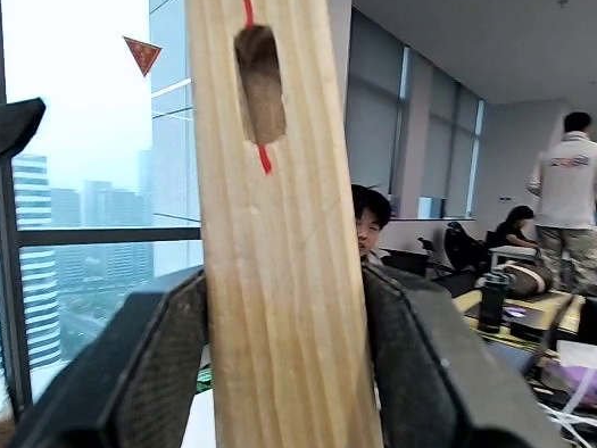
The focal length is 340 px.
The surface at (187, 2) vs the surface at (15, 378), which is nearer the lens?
The surface at (187, 2)
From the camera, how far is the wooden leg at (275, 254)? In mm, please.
85 millimetres
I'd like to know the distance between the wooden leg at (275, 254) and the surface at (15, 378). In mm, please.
1453 millimetres
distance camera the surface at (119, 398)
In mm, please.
51 millimetres
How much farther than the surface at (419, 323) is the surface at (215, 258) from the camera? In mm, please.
22 millimetres
